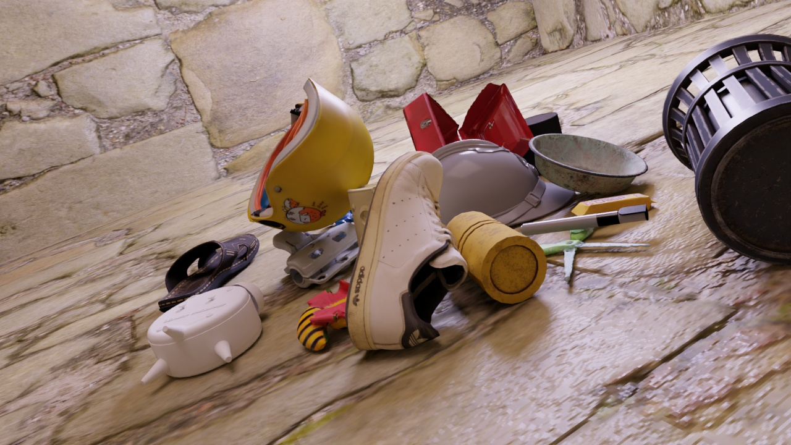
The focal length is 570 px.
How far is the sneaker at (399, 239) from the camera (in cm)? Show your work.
Opposite edges: (429, 153), (382, 349)
Actual size parallel to the image plane ≈ 20.9 cm
Size in pixels = √((429 − 382)² + (349 − 153)²) = 202 px
Distance from the camera = focal length × actual size ÷ size in pixels = 570 × 20.9 ÷ 202 = 59.0 cm
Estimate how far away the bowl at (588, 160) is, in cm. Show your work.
Opposite edges: (528, 142), (645, 171)
Actual size parallel to the image plane ≈ 16.5 cm
Size in pixels = √((645 − 528)² + (171 − 142)²) = 121 px
Distance from the camera = focal length × actual size ÷ size in pixels = 570 × 16.5 ÷ 121 = 77.7 cm
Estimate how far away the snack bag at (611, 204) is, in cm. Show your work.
Opposite edges: (574, 207), (651, 200)
Actual size parallel to the image plane ≈ 9.3 cm
Size in pixels = √((651 − 574)² + (207 − 200)²) = 77 px
Distance from the camera = focal length × actual size ÷ size in pixels = 570 × 9.3 ÷ 77 = 68.8 cm
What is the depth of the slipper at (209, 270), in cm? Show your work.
Opposite edges: (165, 286), (259, 243)
Actual size parallel to the image plane ≈ 17.5 cm
Size in pixels = √((259 − 165)² + (286 − 243)²) = 103 px
Distance from the camera = focal length × actual size ÷ size in pixels = 570 × 17.5 ÷ 103 = 96.8 cm
